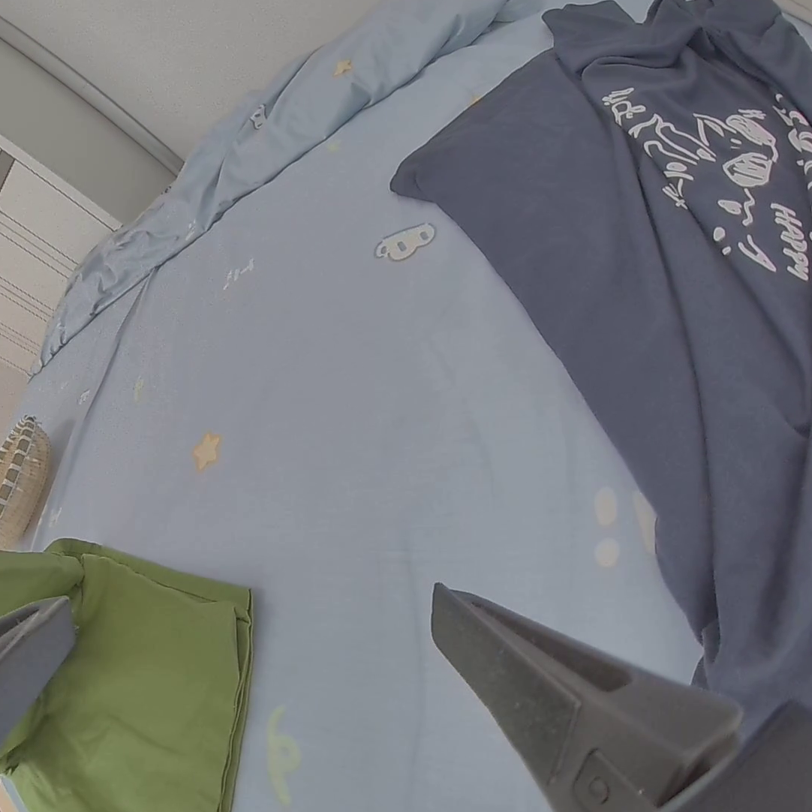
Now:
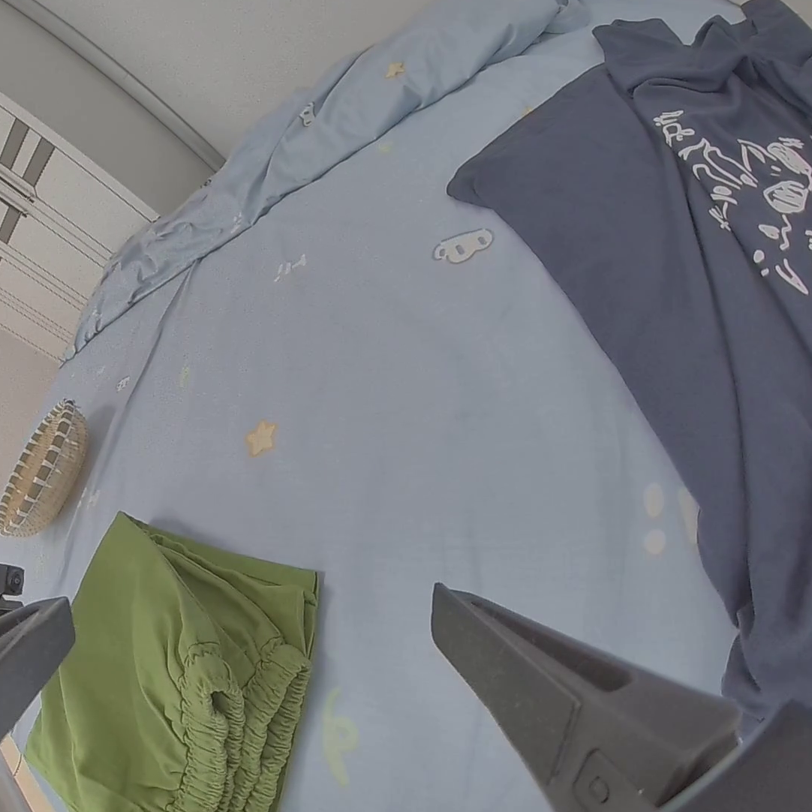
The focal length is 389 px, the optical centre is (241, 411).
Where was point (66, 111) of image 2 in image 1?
[27, 123]
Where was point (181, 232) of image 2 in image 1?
[139, 241]
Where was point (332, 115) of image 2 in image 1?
[282, 116]
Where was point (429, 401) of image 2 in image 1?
[368, 407]
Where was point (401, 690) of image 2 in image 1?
[342, 711]
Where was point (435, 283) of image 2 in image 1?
[376, 282]
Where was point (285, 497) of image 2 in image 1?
[229, 511]
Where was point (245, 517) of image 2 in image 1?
[191, 532]
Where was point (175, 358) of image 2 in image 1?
[131, 370]
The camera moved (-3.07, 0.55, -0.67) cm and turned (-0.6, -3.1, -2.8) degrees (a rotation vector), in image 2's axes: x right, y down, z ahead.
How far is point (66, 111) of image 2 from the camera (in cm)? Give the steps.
Same point in image 1: (27, 123)
Lens distortion: too large to triangulate
Estimated depth ≈ 113.0 cm
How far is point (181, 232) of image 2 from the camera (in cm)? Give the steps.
Same point in image 1: (139, 241)
Lens distortion: too large to triangulate
Estimated depth ≈ 80.5 cm
